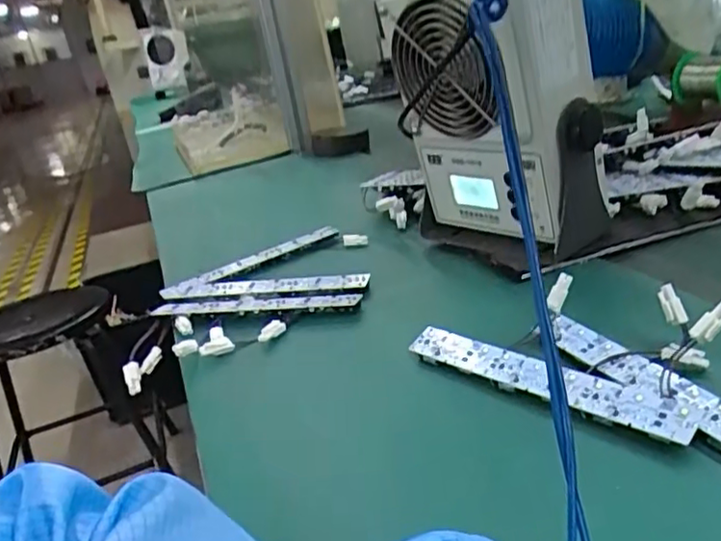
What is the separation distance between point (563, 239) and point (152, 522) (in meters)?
0.390

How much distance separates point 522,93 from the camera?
464mm

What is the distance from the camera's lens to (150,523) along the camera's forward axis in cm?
24.9

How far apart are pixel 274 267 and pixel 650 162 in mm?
433

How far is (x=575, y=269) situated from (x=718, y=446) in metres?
0.244

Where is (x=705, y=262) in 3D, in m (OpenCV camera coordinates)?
(0.315, -0.007, 0.560)

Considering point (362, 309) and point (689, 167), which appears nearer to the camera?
point (362, 309)

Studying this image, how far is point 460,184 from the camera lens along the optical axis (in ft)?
1.971

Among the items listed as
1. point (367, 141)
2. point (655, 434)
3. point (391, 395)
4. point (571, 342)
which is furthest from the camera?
point (367, 141)

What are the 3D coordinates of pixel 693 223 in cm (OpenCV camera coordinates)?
(32.0, -4.5, 58.9)

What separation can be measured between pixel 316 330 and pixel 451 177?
0.651 ft

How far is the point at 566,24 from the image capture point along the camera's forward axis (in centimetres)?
47.6

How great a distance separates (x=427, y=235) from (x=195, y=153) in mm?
1053

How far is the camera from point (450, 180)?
1.964 ft

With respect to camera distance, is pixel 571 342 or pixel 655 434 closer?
pixel 655 434

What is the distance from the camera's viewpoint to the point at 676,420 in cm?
31.7

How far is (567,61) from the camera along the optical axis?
0.490 m

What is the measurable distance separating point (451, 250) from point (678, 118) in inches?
20.46

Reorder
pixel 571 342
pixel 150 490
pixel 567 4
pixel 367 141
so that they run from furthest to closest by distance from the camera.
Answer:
pixel 367 141 → pixel 567 4 → pixel 571 342 → pixel 150 490

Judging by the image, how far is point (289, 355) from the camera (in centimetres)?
52.0

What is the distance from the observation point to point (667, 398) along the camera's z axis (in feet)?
1.090

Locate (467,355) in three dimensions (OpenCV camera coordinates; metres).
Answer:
(0.072, 0.057, 0.421)

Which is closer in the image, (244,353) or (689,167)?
(244,353)
